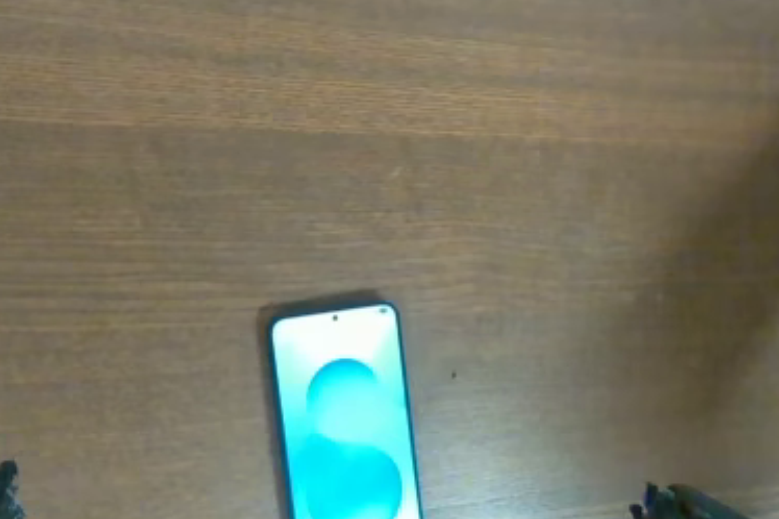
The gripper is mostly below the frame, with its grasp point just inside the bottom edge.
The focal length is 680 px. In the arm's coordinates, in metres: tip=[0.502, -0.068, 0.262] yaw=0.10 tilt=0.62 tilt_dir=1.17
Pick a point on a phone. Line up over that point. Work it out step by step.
Phone: at (336, 349)
Where the gripper would land: (168, 377)
Gap right in the image ≈ 0.088 m
Gap up in the image ≈ 0.015 m
Image right, in the arm's axes = (cos(yaw), sin(yaw)) = (cos(0.10), sin(0.10)) = (0.995, 0.100)
Image up, in the arm's axes = (-sin(yaw), cos(yaw)) = (-0.100, 0.995)
Move = gap right × image right + gap up × image up = 0.088 × (0.995, 0.100) + 0.015 × (-0.100, 0.995) = (0.086, 0.024) m
Target = tip + move = (0.502, -0.068) + (0.086, 0.024) = (0.588, -0.044) m
Distance to move = √(0.086² + 0.024²) = 0.089 m
Lined up before moving (within 0.02 m)? 0.089 ≥ 0.02, so no
